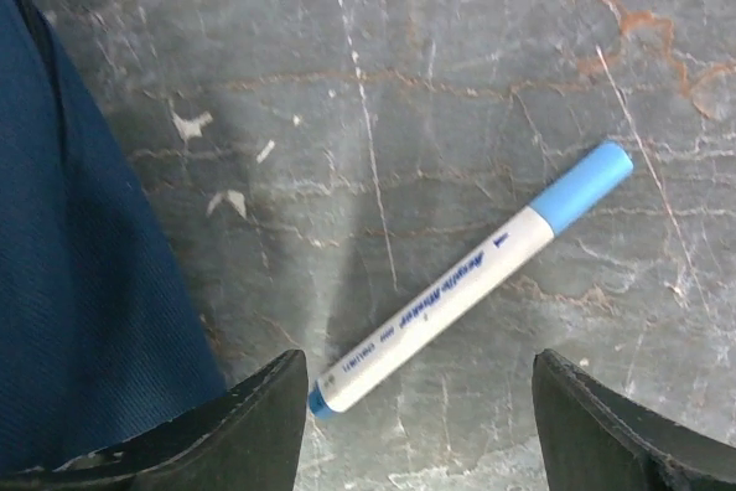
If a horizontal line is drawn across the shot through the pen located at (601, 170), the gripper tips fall below it.
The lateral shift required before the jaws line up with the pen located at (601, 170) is 5.4 cm to the right.
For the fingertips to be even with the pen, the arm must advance 4.8 cm.
